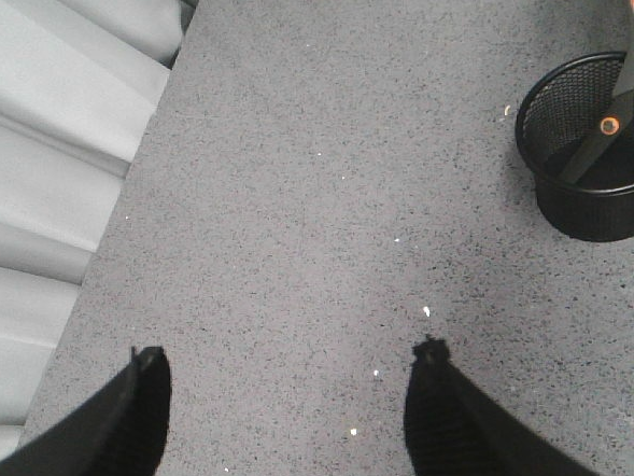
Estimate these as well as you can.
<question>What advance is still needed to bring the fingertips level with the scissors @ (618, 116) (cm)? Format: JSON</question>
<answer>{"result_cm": 22.2}</answer>
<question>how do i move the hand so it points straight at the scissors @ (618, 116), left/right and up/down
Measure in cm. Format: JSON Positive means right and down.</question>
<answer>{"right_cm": 19.8, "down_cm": -2.7}</answer>
